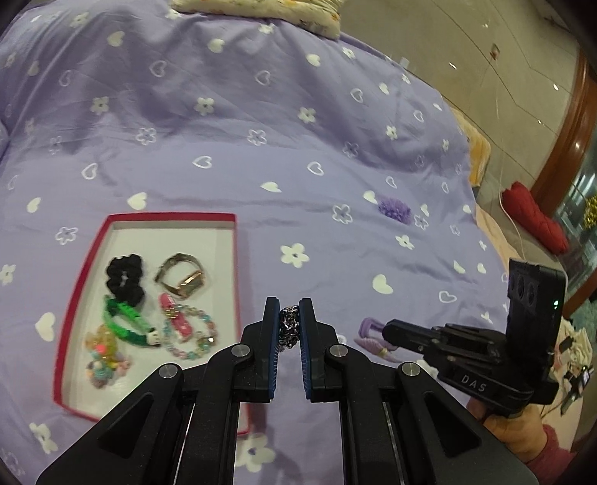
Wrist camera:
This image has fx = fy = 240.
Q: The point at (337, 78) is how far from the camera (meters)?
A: I'd say 0.485 m.
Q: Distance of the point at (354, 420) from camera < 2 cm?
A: no
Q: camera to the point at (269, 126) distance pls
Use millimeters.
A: It's about 500 mm away.
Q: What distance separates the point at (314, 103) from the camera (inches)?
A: Around 20.0 in.
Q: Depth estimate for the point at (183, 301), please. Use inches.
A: I'd say 9.8 in.
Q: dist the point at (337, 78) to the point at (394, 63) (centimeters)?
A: The distance is about 36.1 cm.
